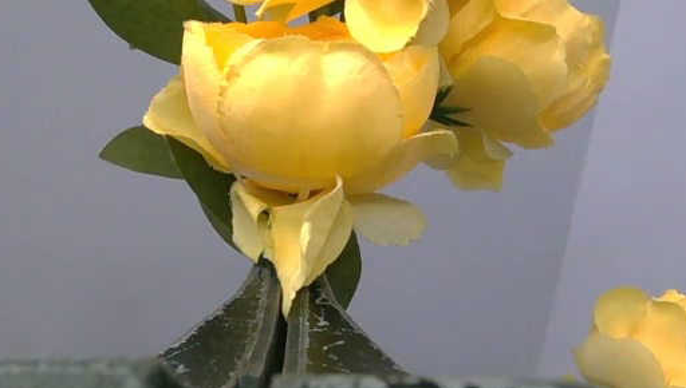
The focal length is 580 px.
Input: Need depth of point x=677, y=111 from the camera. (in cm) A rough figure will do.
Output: The camera is 70 centimeters from point x=677, y=111.
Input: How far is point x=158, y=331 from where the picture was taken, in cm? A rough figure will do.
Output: 60 centimeters from the camera.
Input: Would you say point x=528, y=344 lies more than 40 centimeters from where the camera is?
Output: yes
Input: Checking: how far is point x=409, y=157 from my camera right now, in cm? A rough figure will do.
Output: Roughly 11 centimeters.
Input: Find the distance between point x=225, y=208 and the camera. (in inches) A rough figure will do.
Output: Its depth is about 5 inches.
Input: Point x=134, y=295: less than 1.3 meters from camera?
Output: yes
